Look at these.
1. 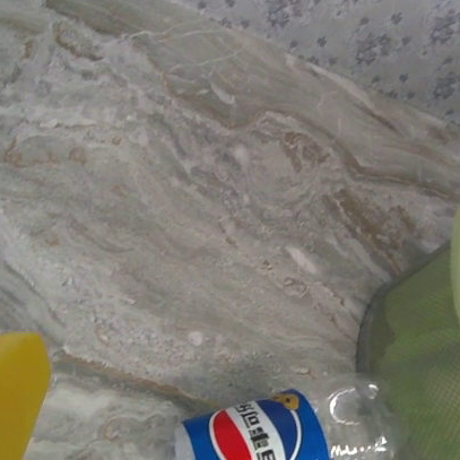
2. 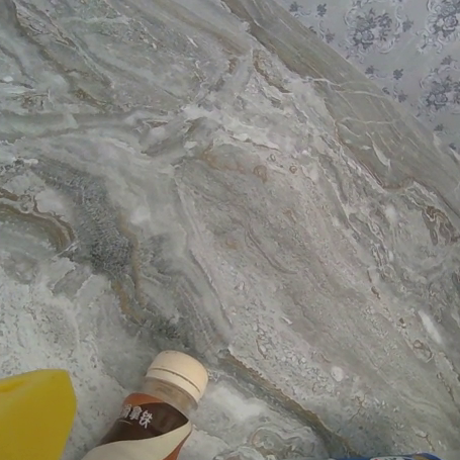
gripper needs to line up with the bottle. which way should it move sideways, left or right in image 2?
left

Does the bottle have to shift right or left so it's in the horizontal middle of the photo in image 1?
left

